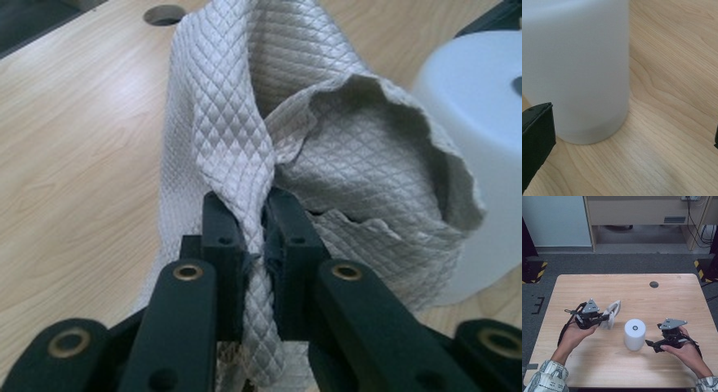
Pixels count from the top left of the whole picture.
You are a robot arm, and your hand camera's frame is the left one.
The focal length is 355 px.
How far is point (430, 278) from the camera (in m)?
0.107
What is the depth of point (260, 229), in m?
0.091
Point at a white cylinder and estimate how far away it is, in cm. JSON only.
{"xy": [509, 154], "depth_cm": 12.0}
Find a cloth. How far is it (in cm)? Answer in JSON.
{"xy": [248, 123], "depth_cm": 9.7}
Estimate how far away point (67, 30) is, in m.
0.401
